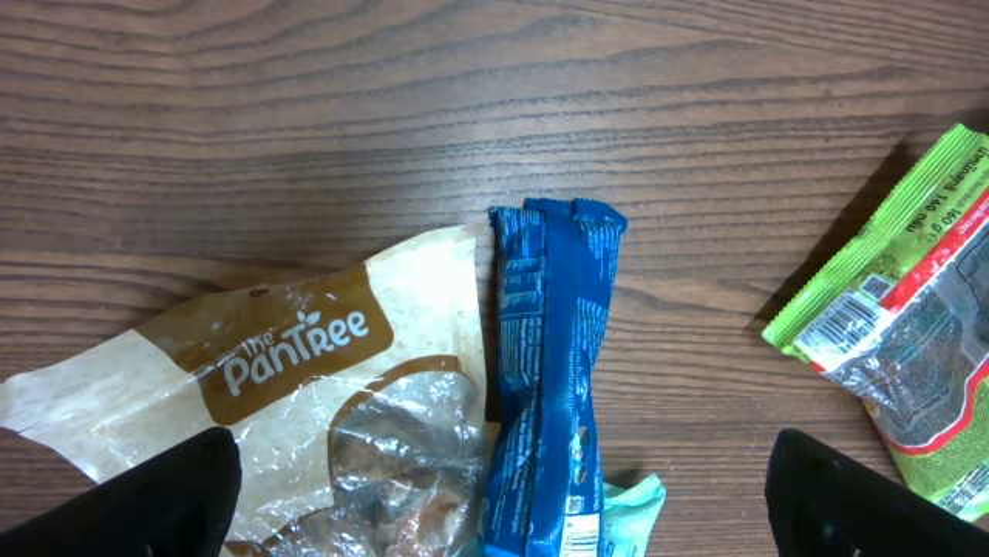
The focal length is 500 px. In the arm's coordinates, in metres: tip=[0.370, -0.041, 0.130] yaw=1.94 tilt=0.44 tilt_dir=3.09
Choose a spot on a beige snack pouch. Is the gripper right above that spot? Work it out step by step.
Beige snack pouch: pixel (328, 364)
Where the gripper would land: (442, 349)
Error right in the image ≈ -0.043 m
Error up in the image ≈ -0.003 m
Image right, in the arm's axes = (cos(yaw), sin(yaw)) = (cos(1.94), sin(1.94)) = (-0.361, 0.933)
Image up, in the arm's axes = (-sin(yaw), cos(yaw)) = (-0.933, -0.361)
Move = error right × image right + error up × image up = -0.043 × (-0.361, 0.933) + (-0.003) × (-0.933, -0.361) = (0.018, -0.039) m
Goal = tip + move = (0.370, -0.041) + (0.018, -0.039) = (0.388, -0.080) m
Distance to move = √(0.018² + (-0.039)²) = 0.043 m
Lined up (within 0.02 m)? 0.043 ≥ 0.02, so no
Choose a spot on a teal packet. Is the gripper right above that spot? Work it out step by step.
Teal packet: pixel (634, 505)
Where the gripper would land: (442, 349)
Error right in the image ≈ 0.091 m
Error up in the image ≈ -0.078 m
Image right, in the arm's axes = (cos(yaw), sin(yaw)) = (cos(1.94), sin(1.94)) = (-0.361, 0.933)
Image up, in the arm's axes = (-sin(yaw), cos(yaw)) = (-0.933, -0.361)
Move = error right × image right + error up × image up = 0.091 × (-0.361, 0.933) + (-0.078) × (-0.933, -0.361) = (0.040, 0.113) m
Goal = tip + move = (0.370, -0.041) + (0.040, 0.113) = (0.410, 0.072) m
Distance to move = √(0.040² + 0.113²) = 0.120 m
Lined up (within 0.02 m)? 0.120 ≥ 0.02, so no
